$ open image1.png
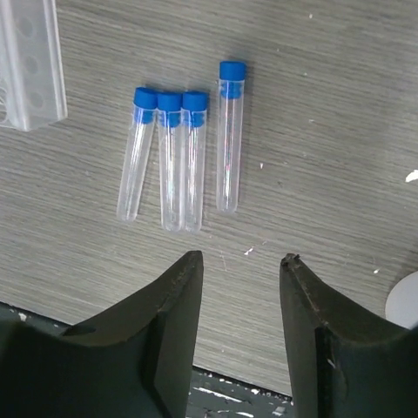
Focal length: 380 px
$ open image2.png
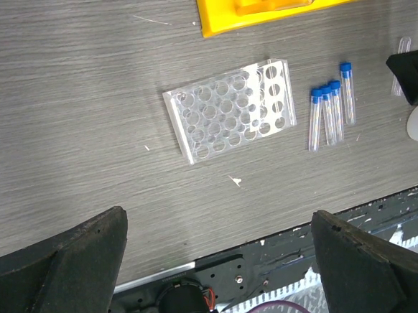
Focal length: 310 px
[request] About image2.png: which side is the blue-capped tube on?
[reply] right
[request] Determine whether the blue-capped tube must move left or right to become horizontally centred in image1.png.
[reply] right
